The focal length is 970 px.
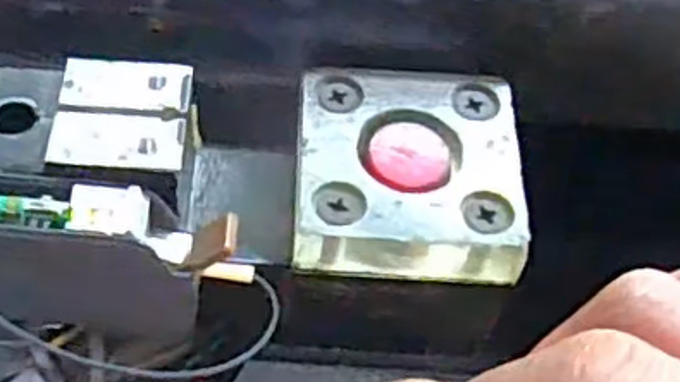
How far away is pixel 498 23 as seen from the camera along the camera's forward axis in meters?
0.193

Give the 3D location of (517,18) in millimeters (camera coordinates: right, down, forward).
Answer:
(34, -33, 193)

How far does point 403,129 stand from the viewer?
0.602ft

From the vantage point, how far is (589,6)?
0.191 meters

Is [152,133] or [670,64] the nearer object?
[152,133]

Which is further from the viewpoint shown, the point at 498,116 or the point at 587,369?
the point at 498,116

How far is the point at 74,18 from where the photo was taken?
0.618ft

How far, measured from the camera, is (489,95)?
0.190m

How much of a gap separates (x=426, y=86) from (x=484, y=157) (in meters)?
0.019

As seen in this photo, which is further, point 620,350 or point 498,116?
point 498,116

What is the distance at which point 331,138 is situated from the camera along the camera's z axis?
7.07 inches

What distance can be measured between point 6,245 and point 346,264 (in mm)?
60

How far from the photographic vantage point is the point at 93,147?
6.11 inches

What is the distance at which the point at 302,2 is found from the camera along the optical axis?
0.612 ft

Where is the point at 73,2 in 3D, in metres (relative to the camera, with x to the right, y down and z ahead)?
(-0.052, -0.037, 0.187)

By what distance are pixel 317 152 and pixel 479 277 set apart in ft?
0.122

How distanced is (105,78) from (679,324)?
0.101m

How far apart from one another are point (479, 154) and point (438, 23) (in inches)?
1.11

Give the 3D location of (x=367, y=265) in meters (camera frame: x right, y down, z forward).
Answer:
(0.005, 0.014, 0.178)

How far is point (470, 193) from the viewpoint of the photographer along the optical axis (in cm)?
17.5
